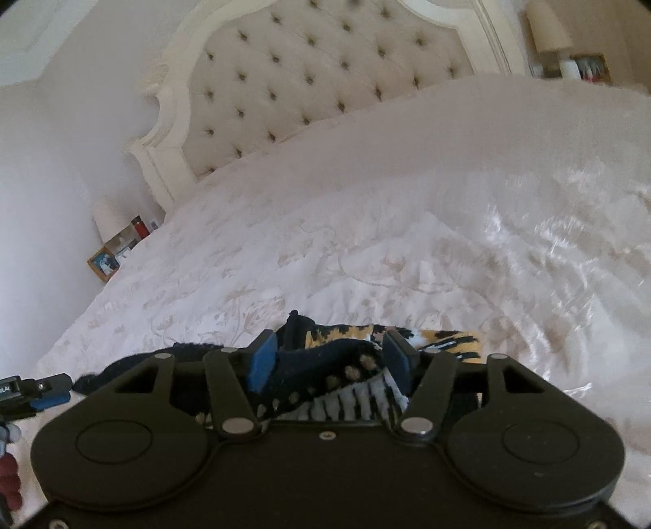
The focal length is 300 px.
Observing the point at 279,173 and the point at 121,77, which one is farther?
the point at 121,77

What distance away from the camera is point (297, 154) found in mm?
842

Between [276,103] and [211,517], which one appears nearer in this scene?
[211,517]

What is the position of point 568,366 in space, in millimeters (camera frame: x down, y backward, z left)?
(57, -132, -142)

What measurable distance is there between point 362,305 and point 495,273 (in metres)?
0.121

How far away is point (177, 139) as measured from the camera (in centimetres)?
114.1

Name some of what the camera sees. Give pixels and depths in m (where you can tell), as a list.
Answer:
- tufted cream headboard (305, 81): 0.992 m
- lamp (549, 29)

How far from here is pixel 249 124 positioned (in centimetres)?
109.3

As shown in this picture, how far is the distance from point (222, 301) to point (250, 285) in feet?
0.147

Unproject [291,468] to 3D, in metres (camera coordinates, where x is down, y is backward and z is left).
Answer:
(0.035, -0.046, 0.007)

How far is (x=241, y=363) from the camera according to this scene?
95 millimetres

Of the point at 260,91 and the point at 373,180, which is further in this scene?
the point at 260,91

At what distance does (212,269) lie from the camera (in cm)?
50.7

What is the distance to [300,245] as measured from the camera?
432 millimetres

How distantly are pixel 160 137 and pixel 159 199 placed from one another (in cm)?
30.9

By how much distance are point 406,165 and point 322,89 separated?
2.389 feet

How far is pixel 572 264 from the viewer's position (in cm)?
18.2

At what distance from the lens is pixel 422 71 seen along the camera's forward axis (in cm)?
92.5
